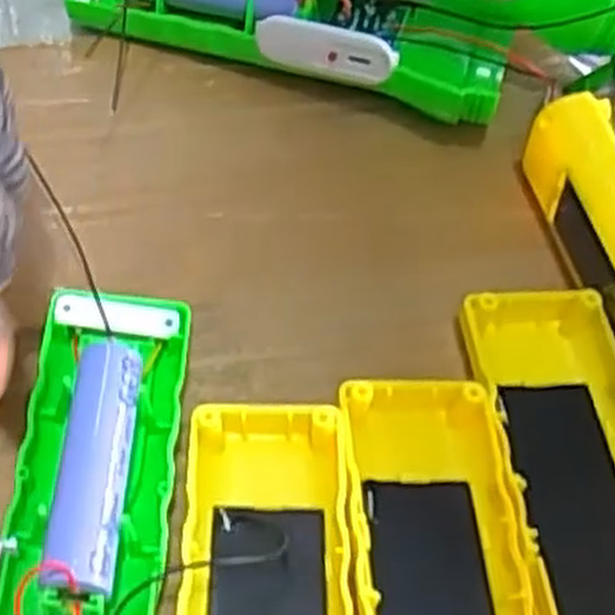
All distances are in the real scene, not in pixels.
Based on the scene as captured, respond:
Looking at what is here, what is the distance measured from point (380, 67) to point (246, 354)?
11.0 cm

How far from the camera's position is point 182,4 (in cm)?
32.5

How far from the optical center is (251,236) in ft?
1.015

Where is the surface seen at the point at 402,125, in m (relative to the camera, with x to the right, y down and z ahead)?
(0.034, -0.067, 0.337)

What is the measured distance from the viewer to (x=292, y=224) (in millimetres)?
313

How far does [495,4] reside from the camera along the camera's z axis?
0.320m

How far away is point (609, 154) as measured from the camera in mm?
290

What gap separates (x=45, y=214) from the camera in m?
0.297

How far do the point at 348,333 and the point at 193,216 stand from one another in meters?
0.065

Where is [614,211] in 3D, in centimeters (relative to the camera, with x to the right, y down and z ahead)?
(8.9, -2.9, 28.6)

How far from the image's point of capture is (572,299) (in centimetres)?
29.6

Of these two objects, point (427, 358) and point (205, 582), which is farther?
point (427, 358)

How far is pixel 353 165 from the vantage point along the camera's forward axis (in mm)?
327

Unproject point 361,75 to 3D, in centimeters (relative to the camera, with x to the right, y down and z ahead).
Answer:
(1.9, -8.1, 32.1)

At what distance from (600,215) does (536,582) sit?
108 mm

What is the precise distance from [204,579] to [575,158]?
168 mm

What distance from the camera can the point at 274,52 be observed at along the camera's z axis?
0.325 metres

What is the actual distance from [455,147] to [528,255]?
0.049 meters

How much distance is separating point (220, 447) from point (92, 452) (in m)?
0.046
